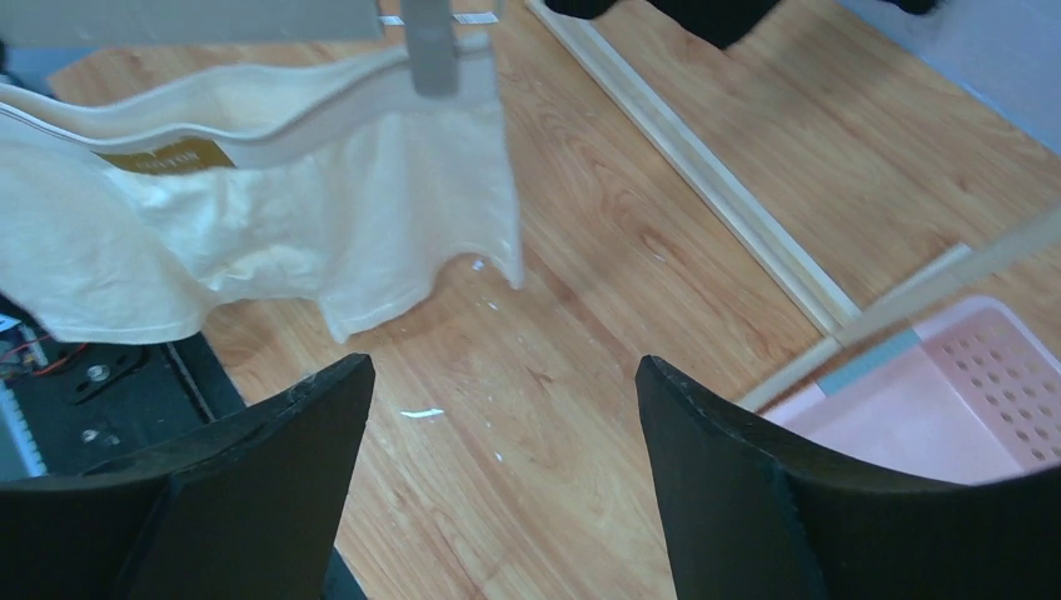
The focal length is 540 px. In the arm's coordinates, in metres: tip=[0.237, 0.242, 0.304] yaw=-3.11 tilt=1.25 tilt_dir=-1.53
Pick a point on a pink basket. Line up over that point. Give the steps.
Pink basket: pixel (941, 406)
Going straight down, the gripper lands at: (532, 461)
Offset right in the image ≈ 0.321 m
Offset up in the image ≈ 0.038 m
Image right, in the arm's axes = (cos(yaw), sin(yaw)) = (cos(-3.11), sin(-3.11)) = (-1.000, -0.032)
Image up, in the arm's axes = (-sin(yaw), cos(yaw)) = (0.032, -1.000)
Move = offset right * image right + offset up * image up = 0.321 * (-1.000, -0.032) + 0.038 * (0.032, -1.000) = (-0.320, -0.048) m
Target = tip + move = (0.237, 0.242) + (-0.320, -0.048) = (-0.083, 0.194) m
Length of the move = sqrt((-0.320)^2 + (-0.048)^2) = 0.324 m
Lined up to begin with (within 0.02 m)? 0.324 >= 0.02, so no
